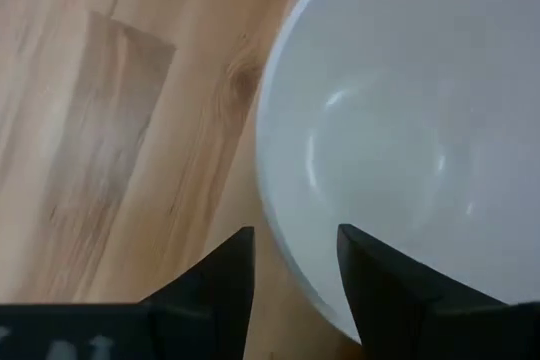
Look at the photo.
### What is the distance that the fingertips are from the white top bowl at (420, 109) (cm)?
Approximately 11.0 cm

